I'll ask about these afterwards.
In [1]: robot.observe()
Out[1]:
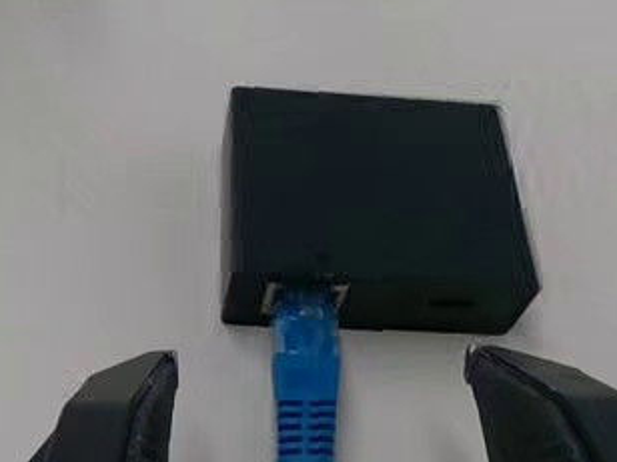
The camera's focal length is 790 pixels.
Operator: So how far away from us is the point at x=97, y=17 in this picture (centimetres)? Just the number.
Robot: 19.1
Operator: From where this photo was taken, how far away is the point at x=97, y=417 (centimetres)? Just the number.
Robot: 7.3
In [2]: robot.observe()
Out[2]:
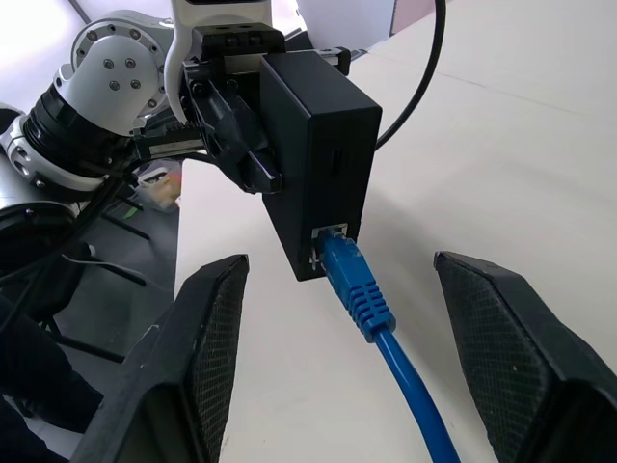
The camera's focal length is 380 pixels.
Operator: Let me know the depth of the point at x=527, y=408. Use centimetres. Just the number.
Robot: 6.1
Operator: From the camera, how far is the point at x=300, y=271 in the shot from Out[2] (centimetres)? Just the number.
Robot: 14.0
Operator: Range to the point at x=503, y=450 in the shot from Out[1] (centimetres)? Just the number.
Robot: 9.0
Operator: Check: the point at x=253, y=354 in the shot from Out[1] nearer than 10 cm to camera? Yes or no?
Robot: No
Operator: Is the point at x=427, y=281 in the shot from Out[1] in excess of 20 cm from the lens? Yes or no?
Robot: No
